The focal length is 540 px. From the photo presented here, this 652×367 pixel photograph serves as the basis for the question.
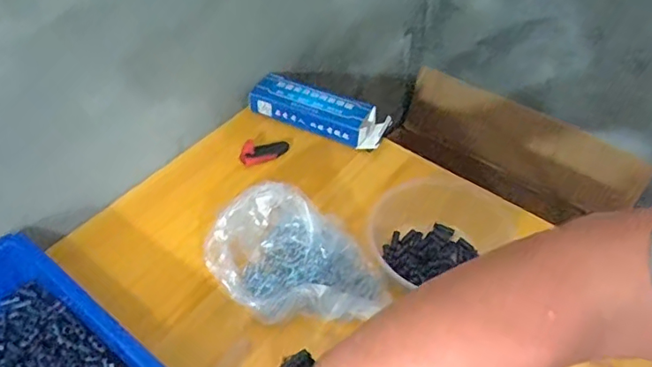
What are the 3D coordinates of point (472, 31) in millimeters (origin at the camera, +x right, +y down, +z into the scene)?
(248, -259, 919)

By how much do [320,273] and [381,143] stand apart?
0.214 m

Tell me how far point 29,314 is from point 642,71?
32.16 inches

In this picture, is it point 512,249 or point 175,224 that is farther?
point 175,224

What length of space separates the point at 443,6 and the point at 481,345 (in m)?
0.724

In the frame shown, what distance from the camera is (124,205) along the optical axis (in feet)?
1.952

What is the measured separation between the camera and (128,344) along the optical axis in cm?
43.1

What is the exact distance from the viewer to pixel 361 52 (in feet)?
3.518

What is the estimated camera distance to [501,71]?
0.992 meters

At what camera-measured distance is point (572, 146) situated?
0.884 m

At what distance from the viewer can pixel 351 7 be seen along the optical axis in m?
0.990

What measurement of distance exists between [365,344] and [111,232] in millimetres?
371

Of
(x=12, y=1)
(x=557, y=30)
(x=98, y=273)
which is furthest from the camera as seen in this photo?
(x=557, y=30)

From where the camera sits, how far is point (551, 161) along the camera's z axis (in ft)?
3.072

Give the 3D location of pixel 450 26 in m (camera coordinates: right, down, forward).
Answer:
(0.213, -0.271, 0.930)

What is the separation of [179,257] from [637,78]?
68.6cm

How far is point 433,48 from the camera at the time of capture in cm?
100.9

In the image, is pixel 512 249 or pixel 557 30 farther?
pixel 557 30

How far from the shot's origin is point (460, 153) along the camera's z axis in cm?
109.2

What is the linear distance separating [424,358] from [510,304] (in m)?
0.051

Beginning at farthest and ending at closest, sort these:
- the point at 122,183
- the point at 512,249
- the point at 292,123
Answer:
the point at 292,123, the point at 122,183, the point at 512,249

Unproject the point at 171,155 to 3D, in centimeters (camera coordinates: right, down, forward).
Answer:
(-18.6, -3.4, 65.4)

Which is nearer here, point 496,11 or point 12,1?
point 12,1
